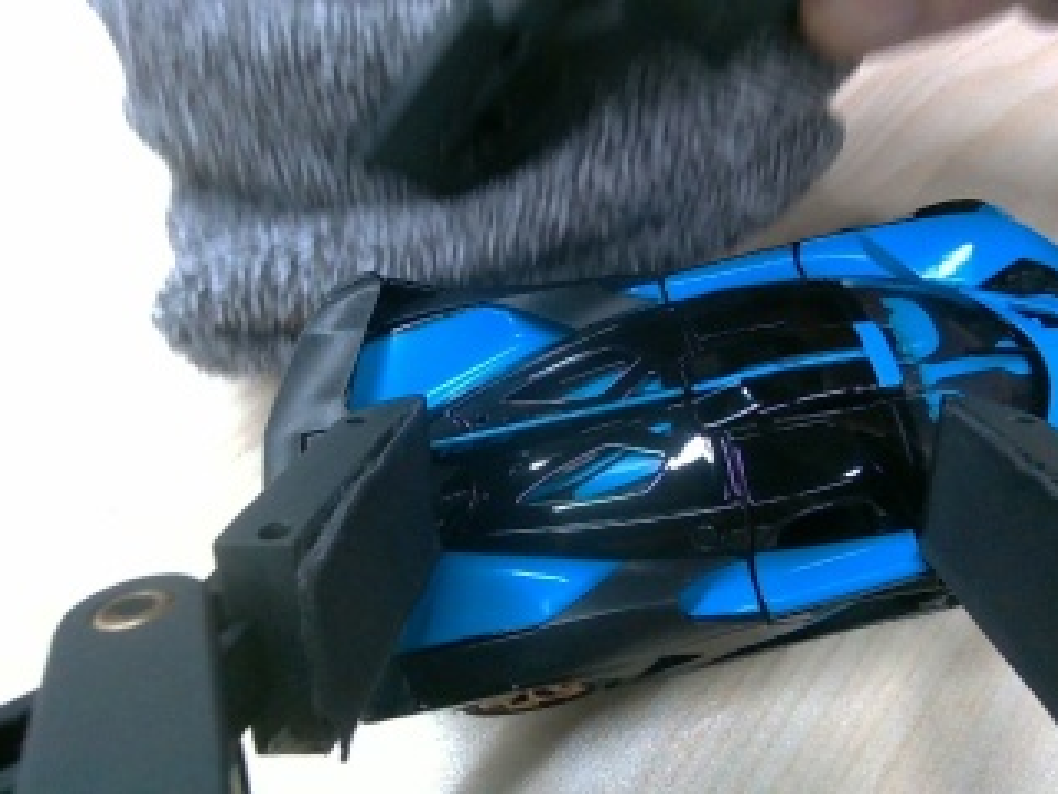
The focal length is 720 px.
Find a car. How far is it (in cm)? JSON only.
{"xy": [682, 418], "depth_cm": 10.8}
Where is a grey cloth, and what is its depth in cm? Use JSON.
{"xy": [259, 74], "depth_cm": 11.6}
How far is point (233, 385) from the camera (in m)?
0.147
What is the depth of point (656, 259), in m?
0.133
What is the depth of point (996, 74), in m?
0.189
